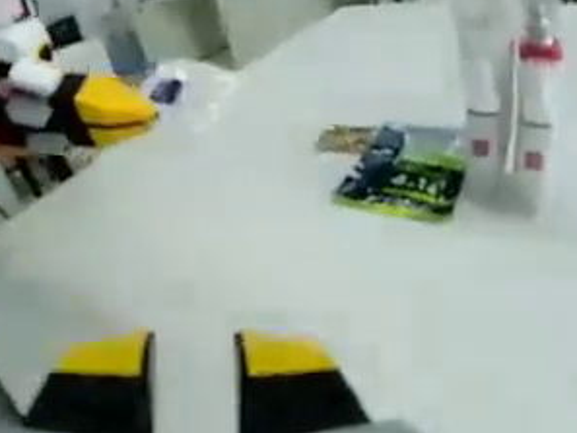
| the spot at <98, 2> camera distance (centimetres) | 359.5 |
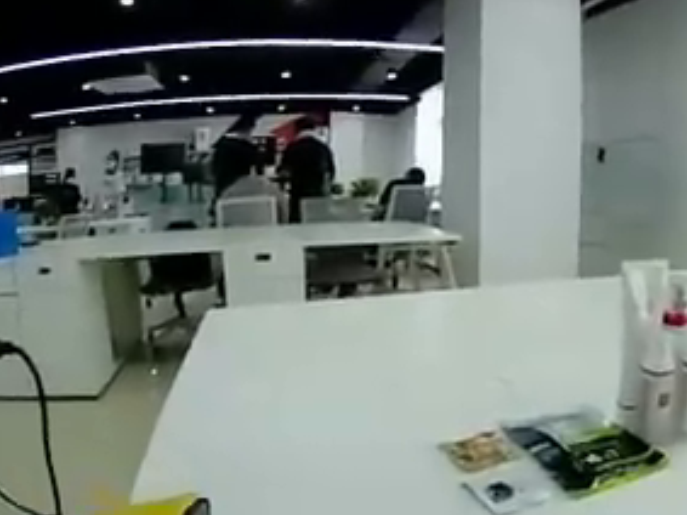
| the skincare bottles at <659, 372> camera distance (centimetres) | 40.8 |
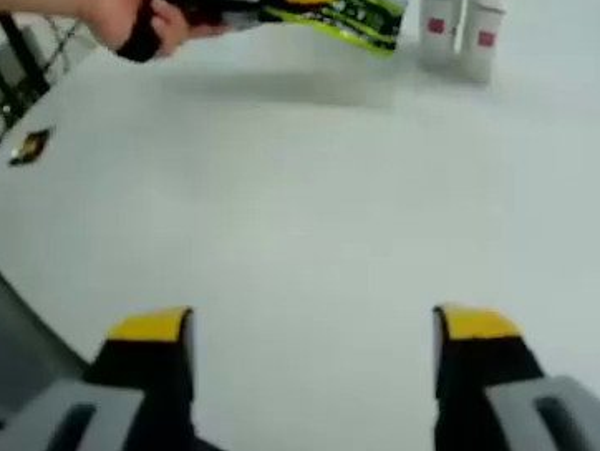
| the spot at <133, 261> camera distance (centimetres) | 22.5 |
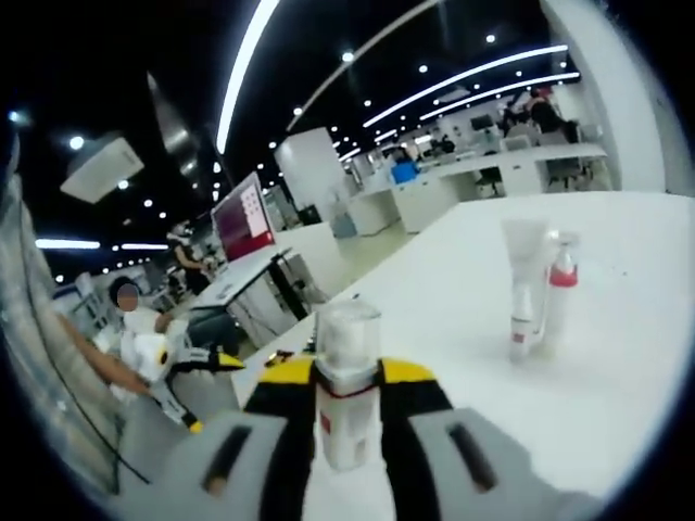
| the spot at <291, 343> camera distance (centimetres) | 51.1 |
